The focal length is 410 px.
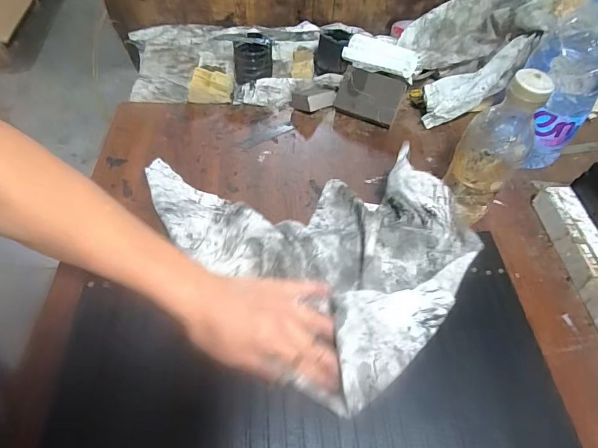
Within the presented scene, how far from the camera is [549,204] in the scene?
0.535 m

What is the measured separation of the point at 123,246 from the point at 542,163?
0.580m

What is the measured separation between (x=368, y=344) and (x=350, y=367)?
0.028m

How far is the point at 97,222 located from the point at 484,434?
1.272 feet

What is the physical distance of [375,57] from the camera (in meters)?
0.682

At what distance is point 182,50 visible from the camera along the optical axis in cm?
80.4

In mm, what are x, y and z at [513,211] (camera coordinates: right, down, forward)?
(301, -18, 568)

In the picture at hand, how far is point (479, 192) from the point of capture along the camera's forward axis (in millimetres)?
483

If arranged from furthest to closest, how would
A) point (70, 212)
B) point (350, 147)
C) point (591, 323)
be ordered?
point (350, 147) > point (591, 323) > point (70, 212)

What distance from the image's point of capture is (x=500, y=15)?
2.170 feet

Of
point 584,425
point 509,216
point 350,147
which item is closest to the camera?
point 584,425

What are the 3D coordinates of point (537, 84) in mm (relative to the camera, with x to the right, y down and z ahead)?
(230, -135, 391)

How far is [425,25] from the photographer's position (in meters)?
0.720

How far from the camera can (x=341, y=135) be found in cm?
66.1

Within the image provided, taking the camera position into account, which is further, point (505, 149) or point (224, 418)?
point (505, 149)

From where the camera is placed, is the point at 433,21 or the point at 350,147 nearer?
the point at 350,147

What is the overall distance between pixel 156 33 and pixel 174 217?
50.8cm

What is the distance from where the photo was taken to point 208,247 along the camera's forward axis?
455mm

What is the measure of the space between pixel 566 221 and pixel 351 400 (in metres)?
0.376

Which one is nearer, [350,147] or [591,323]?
[591,323]

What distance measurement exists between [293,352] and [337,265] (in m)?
0.112

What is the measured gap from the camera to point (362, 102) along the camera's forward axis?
2.163ft

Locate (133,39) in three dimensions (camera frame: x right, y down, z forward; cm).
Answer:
(-32.3, -36.0, 82.3)
